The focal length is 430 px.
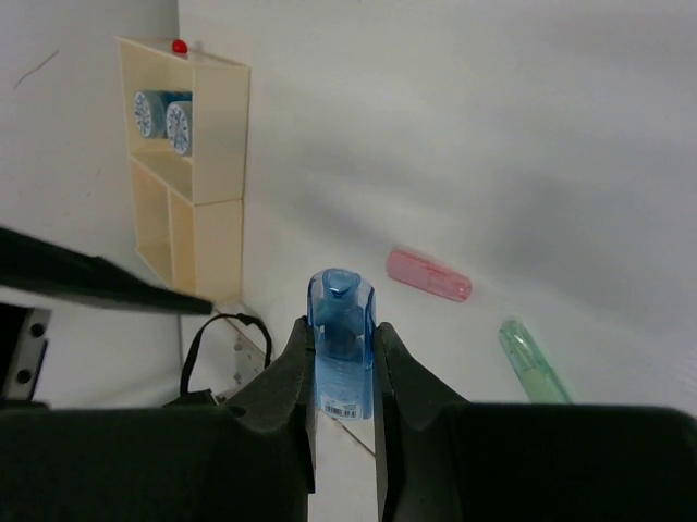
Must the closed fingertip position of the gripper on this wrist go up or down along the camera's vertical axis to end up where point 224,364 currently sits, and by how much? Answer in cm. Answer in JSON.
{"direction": "down", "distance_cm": 15.2}

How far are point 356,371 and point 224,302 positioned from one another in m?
0.538

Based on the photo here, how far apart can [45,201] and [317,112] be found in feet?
1.610

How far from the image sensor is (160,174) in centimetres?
59.8

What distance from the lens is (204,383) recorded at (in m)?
0.843

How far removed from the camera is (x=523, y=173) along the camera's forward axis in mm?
301

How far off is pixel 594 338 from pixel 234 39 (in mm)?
496

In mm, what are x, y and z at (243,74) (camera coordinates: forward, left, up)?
(496, 132, 224)

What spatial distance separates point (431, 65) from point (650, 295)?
22.5cm

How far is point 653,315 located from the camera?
0.868 feet

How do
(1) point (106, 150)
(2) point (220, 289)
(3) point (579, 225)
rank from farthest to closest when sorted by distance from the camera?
(1) point (106, 150) → (2) point (220, 289) → (3) point (579, 225)

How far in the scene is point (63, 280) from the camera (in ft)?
0.497

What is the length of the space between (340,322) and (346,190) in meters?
0.316

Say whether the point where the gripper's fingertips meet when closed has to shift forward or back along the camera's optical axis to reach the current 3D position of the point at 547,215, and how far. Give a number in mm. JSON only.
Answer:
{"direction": "forward", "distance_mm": 147}

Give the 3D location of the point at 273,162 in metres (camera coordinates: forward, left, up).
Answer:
(0.511, 0.098, 0.124)

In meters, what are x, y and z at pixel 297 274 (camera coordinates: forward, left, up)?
(0.530, 0.072, -0.010)

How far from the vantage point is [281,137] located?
1.604 ft

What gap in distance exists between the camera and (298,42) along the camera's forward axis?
431mm

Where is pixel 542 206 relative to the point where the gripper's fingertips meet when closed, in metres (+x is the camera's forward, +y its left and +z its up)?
(0.148, -0.133, 0.063)

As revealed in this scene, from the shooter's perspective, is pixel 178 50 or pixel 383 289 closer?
pixel 383 289

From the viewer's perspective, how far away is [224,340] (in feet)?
2.379

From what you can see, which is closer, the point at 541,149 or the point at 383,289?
the point at 541,149

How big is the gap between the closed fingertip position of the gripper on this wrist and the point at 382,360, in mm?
46

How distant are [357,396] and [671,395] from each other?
0.245 meters

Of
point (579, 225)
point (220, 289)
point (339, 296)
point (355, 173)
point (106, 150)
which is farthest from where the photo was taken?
point (106, 150)

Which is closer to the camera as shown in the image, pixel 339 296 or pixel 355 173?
pixel 339 296

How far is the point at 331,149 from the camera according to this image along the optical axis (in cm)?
43.5
